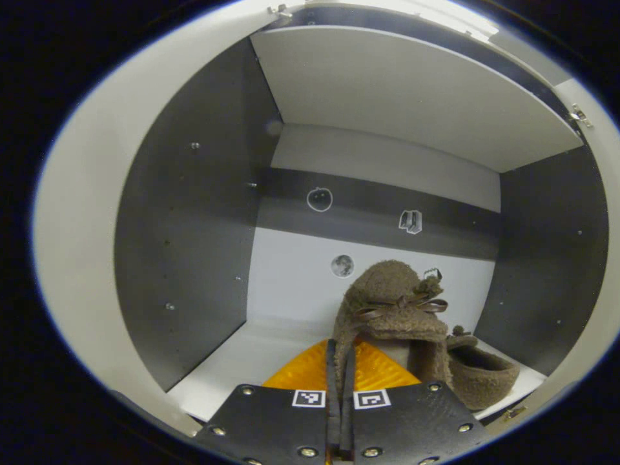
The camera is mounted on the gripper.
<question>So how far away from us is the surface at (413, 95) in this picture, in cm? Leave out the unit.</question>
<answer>22.4</answer>
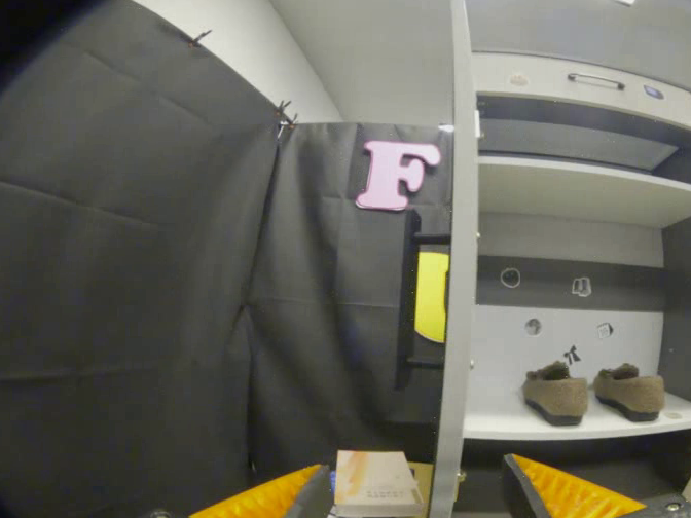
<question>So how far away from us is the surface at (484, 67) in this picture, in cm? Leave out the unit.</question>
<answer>52.4</answer>
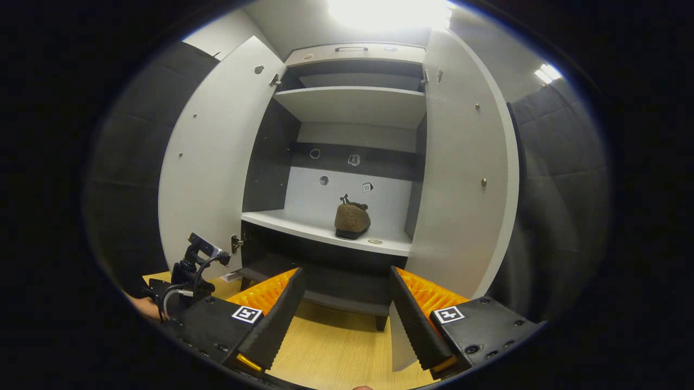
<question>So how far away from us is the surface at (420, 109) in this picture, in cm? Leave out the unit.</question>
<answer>44.4</answer>
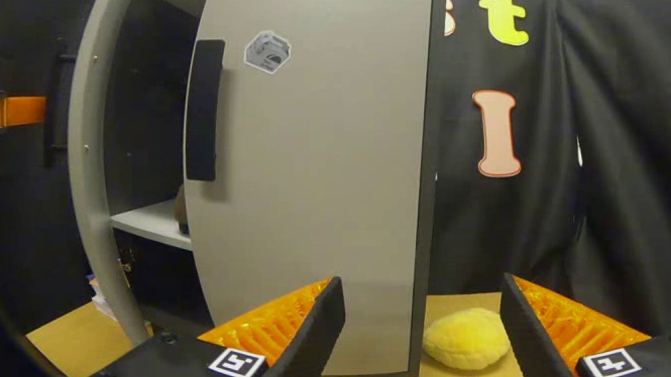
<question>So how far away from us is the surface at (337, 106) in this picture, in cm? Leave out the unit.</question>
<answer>28.4</answer>
